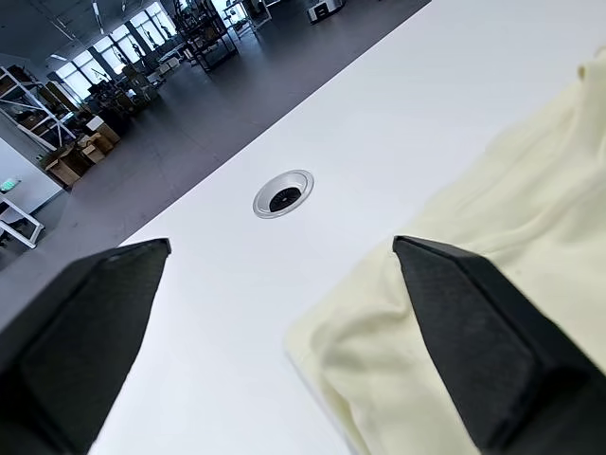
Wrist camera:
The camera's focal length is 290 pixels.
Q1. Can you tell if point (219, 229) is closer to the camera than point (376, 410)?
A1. No.

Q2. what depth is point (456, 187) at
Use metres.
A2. 0.184 m.

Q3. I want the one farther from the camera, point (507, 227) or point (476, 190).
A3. Point (476, 190).

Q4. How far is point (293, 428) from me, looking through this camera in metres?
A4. 0.137 m.

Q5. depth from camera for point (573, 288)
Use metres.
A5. 0.116 m.

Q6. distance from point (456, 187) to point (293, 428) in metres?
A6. 0.168 m.

